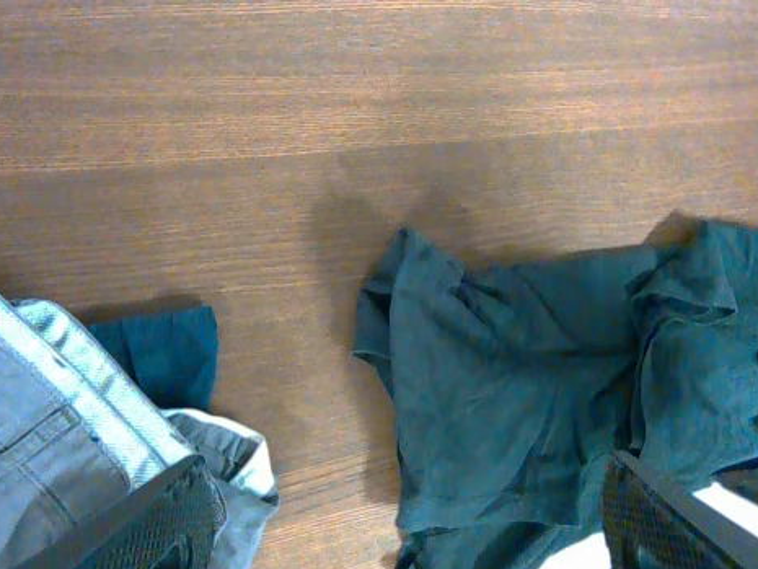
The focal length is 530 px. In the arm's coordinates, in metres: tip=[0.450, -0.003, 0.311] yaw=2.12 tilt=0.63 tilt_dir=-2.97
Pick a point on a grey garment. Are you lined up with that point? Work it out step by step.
Grey garment: at (230, 445)
Spot straight below the gripper: (298, 388)
Gap right in the image ≈ -0.046 m
Gap up in the image ≈ -0.037 m
Image right, in the arm's axes = (cos(yaw), sin(yaw)) = (cos(2.12), sin(2.12)) = (-0.522, 0.853)
Image up, in the arm's axes = (-sin(yaw), cos(yaw)) = (-0.853, -0.522)
Move = gap right × image right + gap up × image up = -0.046 × (-0.522, 0.853) + (-0.037) × (-0.853, -0.522) = (0.056, -0.020) m
Goal = tip + move = (0.450, -0.003) + (0.056, -0.020) = (0.506, -0.023) m
Length of the move = √(0.056² + (-0.020)²) = 0.059 m
Lined up (within 0.02 m)? 0.059 ≥ 0.02, so no
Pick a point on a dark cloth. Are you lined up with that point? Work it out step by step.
Dark cloth: at (160, 344)
Spot straight below the gripper: (298, 388)
Gap right in the image ≈ -0.096 m
Gap up in the image ≈ 0.031 m
Image right, in the arm's axes = (cos(yaw), sin(yaw)) = (cos(2.12), sin(2.12)) = (-0.522, 0.853)
Image up, in the arm's axes = (-sin(yaw), cos(yaw)) = (-0.853, -0.522)
Move = gap right × image right + gap up × image up = -0.096 × (-0.522, 0.853) + 0.031 × (-0.853, -0.522) = (0.024, -0.098) m
Goal = tip + move = (0.450, -0.003) + (0.024, -0.098) = (0.474, -0.101) m
Length of the move = √(0.024² + (-0.098)²) = 0.101 m
Lined up (within 0.02 m)? 0.101 ≥ 0.02, so no
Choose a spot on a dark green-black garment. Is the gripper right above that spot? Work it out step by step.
Dark green-black garment: at (556, 361)
Spot straight below the gripper: (298, 388)
Gap right in the image ≈ 0.208 m
Gap up in the image ≈ 0.023 m
Image right, in the arm's axes = (cos(yaw), sin(yaw)) = (cos(2.12), sin(2.12)) = (-0.522, 0.853)
Image up, in the arm's axes = (-sin(yaw), cos(yaw)) = (-0.853, -0.522)
Move = gap right × image right + gap up × image up = 0.208 × (-0.522, 0.853) + 0.023 × (-0.853, -0.522) = (-0.128, 0.165) m
Goal = tip + move = (0.450, -0.003) + (-0.128, 0.165) = (0.322, 0.162) m
Length of the move = √((-0.128)² + 0.165²) = 0.209 m
Lined up (within 0.02 m)? 0.209 ≥ 0.02, so no
